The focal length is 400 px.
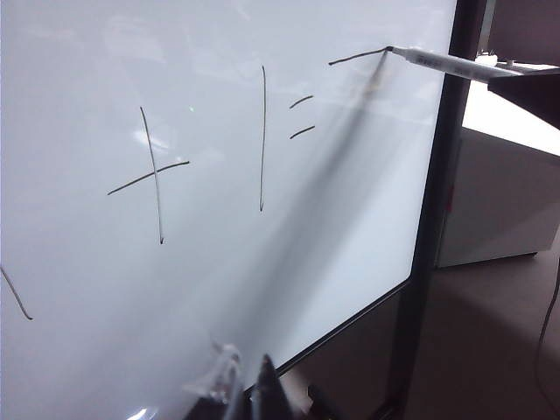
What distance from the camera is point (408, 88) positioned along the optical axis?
439 millimetres

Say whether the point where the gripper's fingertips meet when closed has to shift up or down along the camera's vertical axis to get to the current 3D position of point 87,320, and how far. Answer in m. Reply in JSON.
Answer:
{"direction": "down", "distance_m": 0.044}

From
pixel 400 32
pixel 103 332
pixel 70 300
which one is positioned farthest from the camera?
pixel 400 32

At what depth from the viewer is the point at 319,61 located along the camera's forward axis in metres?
0.345

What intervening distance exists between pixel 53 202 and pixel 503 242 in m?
1.663

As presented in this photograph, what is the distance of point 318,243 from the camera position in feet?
1.451

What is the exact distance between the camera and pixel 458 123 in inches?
19.75

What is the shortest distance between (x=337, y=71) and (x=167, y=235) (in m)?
0.209

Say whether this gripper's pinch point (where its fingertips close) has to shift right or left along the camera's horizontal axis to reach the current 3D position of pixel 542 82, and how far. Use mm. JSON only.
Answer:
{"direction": "right", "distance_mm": 209}

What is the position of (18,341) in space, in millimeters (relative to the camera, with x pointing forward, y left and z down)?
(270, 182, 89)

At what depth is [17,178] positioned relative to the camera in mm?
232

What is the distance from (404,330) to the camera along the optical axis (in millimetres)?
714

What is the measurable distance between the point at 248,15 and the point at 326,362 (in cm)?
119.4

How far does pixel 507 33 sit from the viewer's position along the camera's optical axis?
1418mm

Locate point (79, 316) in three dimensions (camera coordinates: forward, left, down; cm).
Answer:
(29.1, 15.2, 7.7)

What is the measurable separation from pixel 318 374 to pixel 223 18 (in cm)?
118.1

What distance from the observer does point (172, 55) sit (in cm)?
26.3

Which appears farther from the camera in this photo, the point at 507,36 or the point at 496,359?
the point at 507,36

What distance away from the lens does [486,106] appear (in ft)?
3.603

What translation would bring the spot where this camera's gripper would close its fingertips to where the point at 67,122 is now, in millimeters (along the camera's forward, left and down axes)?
(144, 122, -91)

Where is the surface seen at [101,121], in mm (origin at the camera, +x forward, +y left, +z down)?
(250, 116, -56)

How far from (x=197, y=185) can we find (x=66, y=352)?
0.157 m

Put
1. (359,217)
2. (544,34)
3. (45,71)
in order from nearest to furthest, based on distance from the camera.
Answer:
1. (45,71)
2. (359,217)
3. (544,34)

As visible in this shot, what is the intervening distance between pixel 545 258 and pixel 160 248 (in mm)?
1757

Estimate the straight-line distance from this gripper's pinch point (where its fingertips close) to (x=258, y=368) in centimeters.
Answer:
39.2

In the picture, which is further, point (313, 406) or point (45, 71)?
point (313, 406)

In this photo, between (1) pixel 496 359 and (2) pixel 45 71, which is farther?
(1) pixel 496 359
